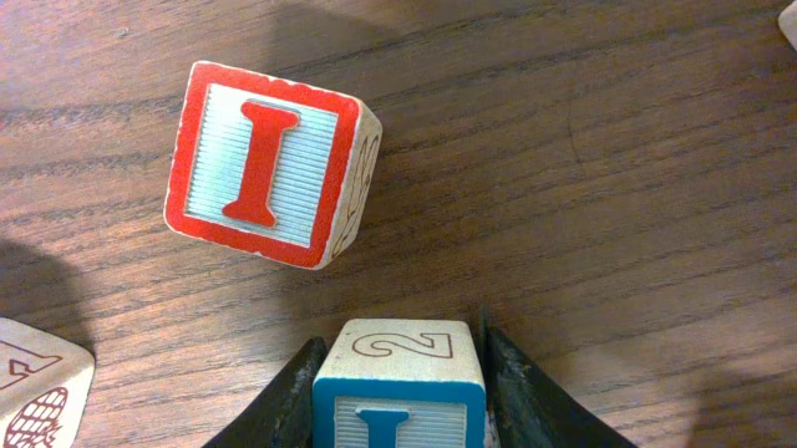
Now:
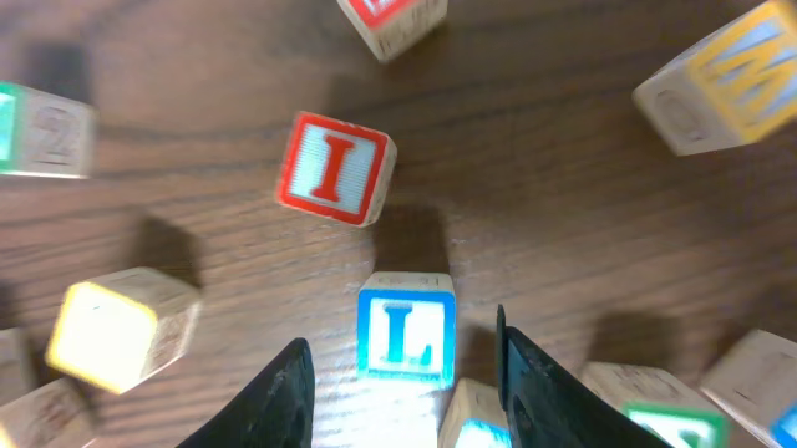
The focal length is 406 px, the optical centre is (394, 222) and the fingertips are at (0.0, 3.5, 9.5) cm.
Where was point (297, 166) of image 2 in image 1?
[196, 161]
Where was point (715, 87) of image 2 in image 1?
out of view
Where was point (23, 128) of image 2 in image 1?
out of view
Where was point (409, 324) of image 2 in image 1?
[406, 443]
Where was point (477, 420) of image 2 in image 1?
out of view
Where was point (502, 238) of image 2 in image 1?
[553, 263]
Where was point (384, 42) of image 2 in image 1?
out of view
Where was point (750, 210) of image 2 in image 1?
out of view
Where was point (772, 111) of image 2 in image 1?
out of view
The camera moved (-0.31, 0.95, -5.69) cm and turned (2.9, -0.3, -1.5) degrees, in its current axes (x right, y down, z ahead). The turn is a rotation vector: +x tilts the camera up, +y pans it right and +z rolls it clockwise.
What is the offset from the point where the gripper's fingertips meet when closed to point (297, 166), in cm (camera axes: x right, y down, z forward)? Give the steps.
In image 1: (196, 161)
Lens distortion: small
Corrected for the turn = (196, 161) rotated by (-2.9, 0.3, 1.5) degrees = (201, 177)
Shift in x = 201 - 297 = -96 px
Pixels from centre = 201 - 394 = -193 px
Depth = (focal length × move right - pixels from centre × move ahead) / shift = (406 × (-0.31) - (-193) × (-5.69)) / (-96) = (-125.86 - 1098.17) / (-96) = -1224.03 / (-96) = 12.8 cm
Right of the camera = (x - centre x) × depth / focal length = (297 - 394) × 12.8 / 406 = -3.1 cm
Down from the camera = (y - centre y) × depth / focal length = (166 - 222) × 12.8 / 406 = -1.8 cm
From the fingertips = (right, down, depth) - fingertips = (-3.1, -1.8, 12.8) - (0.0, 3.5, 9.5) = (-3.1, -5.3, 3.3) cm
Between the fingers? no
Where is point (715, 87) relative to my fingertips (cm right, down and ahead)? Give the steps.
In image 1: out of view, so can't triangulate
Estimated depth ≈ 11.2 cm
Right of the camera ≈ 9.0 cm
Down from the camera ≈ -3.8 cm
From the fingertips = (right, down, depth) - fingertips = (9.0, -3.8, 11.2) - (0.0, 3.5, 9.5) = (9.0, -7.3, 1.7) cm
Between the fingers? no
